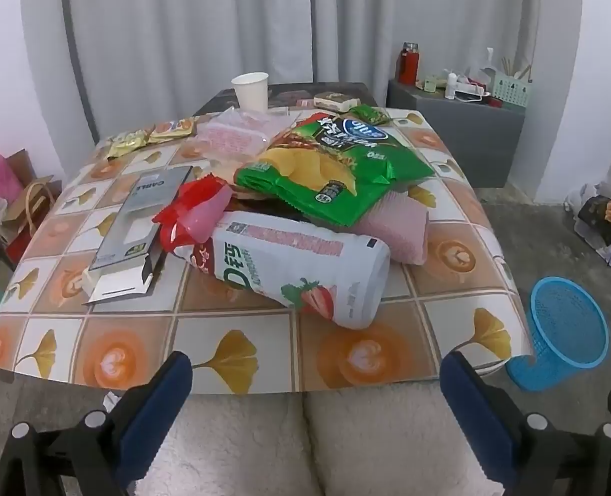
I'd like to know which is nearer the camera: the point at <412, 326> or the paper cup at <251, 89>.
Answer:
the point at <412, 326>
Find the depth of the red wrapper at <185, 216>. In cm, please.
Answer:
roughly 22.2 cm
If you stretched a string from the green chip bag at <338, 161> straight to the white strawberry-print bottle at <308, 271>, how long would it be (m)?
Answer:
roughly 0.131 m
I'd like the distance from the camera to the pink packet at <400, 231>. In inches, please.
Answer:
roughly 9.8 in
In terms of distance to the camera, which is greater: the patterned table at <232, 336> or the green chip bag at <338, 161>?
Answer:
the green chip bag
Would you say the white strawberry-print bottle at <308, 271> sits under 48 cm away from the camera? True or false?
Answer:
true
